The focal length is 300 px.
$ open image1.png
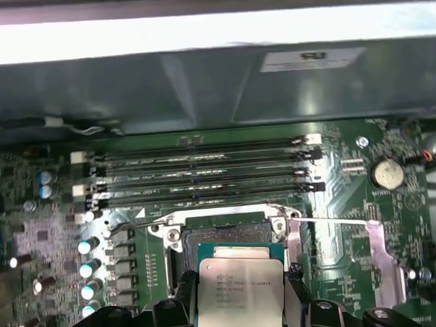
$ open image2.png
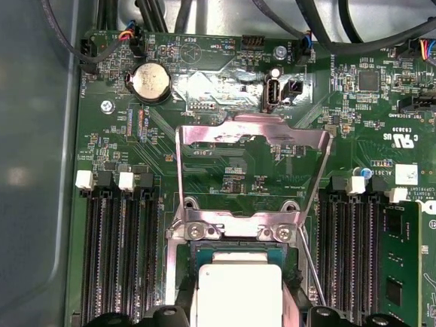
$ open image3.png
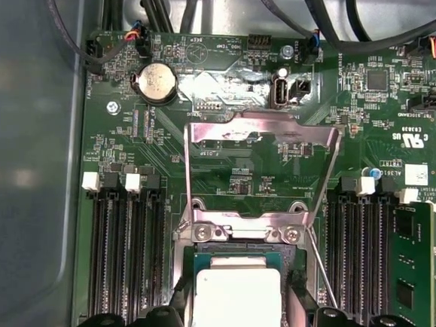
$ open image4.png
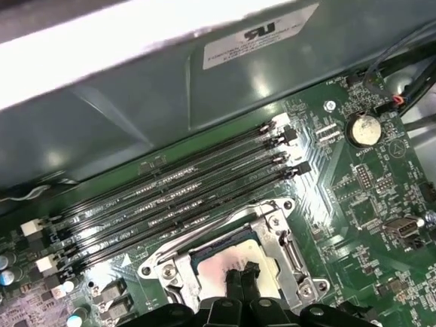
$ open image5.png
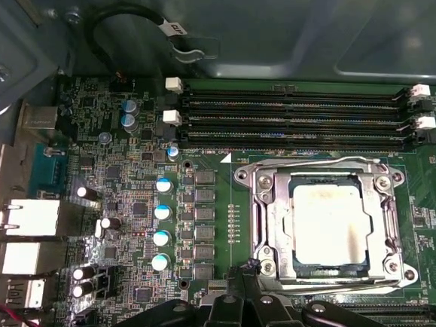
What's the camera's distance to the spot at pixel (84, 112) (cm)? 18.5
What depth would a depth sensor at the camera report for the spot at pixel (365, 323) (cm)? 9.4
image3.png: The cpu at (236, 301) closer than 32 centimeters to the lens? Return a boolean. true
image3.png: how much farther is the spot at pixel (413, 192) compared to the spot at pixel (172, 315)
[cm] 4.3
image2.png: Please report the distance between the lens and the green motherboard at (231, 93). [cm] 16.7
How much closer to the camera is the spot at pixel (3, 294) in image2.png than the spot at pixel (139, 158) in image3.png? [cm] 4.9
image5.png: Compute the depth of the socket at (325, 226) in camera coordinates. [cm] 16.4
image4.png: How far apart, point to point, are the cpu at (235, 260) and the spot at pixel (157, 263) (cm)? 4.6
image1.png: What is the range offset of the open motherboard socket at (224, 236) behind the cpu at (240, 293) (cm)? 4.8
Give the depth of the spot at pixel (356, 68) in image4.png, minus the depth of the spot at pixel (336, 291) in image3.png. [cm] 3.8
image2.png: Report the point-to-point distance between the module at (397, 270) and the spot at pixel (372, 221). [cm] 2.7
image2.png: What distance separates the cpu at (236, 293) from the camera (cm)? 14.5
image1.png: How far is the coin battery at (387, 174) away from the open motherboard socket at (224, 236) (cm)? 11.8
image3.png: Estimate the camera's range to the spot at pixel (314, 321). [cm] 10.3
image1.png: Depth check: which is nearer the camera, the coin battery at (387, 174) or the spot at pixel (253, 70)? spot at pixel (253, 70)
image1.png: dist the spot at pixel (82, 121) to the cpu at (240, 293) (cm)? 12.6
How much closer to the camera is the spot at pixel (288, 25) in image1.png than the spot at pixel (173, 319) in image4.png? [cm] 4.1
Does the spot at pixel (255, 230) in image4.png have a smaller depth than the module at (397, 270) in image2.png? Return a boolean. false
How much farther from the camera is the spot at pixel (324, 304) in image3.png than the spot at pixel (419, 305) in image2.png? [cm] 2.8
